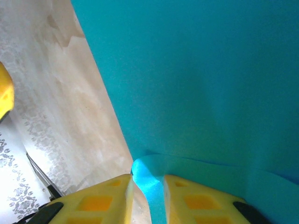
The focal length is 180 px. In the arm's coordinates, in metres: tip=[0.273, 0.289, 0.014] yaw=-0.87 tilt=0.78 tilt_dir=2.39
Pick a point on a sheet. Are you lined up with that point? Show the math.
Sheet: pixel (195, 84)
Spot straight below the gripper: (151, 183)
Gap right in the image ≈ 0.014 m
Gap up in the image ≈ 0.056 m
Image right, in the arm's axes = (cos(yaw), sin(yaw)) = (cos(-0.87), sin(-0.87)) = (0.645, -0.764)
Image up, in the arm's axes = (-sin(yaw), cos(yaw)) = (0.764, 0.645)
Move = gap right * image right + gap up * image up = 0.014 * (0.645, -0.764) + 0.056 * (0.764, 0.645) = (0.052, 0.025) m
New position = tip + move = (0.273, 0.289) + (0.052, 0.025) = (0.325, 0.314) m
Length of the move = sqrt(0.052^2 + 0.025^2) = 0.058 m
Lined up (within 0.02 m)? 0.058 >= 0.02, so no
